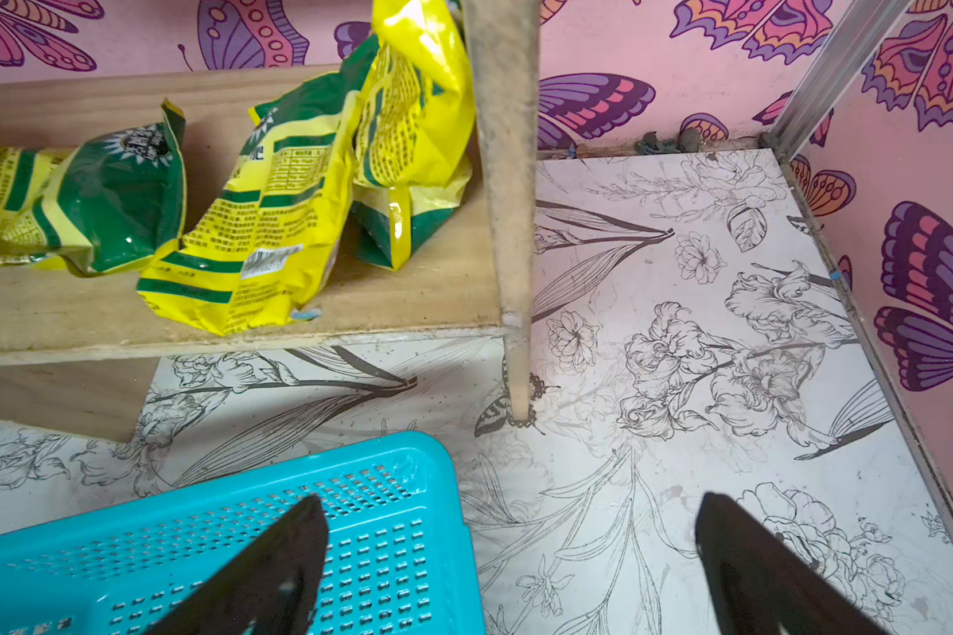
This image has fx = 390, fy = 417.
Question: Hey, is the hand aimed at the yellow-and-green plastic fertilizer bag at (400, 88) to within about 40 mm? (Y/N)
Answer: N

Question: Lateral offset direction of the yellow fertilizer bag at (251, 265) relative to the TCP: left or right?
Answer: left

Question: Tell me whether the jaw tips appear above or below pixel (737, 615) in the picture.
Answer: above

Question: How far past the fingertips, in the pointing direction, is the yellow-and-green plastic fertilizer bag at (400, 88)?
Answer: around 9.6 cm

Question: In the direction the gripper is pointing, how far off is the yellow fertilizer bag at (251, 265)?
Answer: around 9.4 cm

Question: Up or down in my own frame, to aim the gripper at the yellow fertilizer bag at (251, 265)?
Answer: up

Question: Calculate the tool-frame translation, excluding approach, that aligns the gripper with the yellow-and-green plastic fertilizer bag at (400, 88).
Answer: 4.4 cm to the left / 8.9 cm up

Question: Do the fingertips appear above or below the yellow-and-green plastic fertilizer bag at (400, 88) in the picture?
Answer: below

